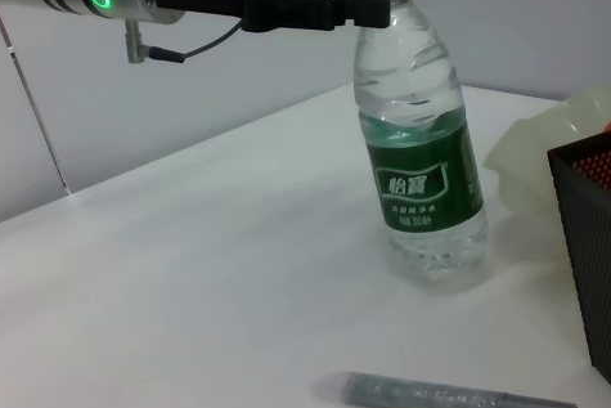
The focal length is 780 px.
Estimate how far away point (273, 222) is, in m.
0.64
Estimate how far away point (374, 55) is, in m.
0.44
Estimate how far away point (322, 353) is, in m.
0.44
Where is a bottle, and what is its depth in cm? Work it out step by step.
Pixel: (408, 89)
Opposite edges: (361, 129), (464, 109)
Apparent span = √((464 - 361)² + (129 - 109)²) = 105 px
True span ≈ 6.0 cm
Depth = focal length × true span / apparent span = 780 × 6.0 / 105 = 44.6 cm
